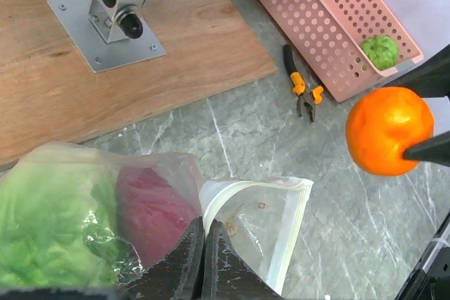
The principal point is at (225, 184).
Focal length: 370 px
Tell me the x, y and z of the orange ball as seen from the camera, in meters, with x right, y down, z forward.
(0.139, -0.051, 0.313)
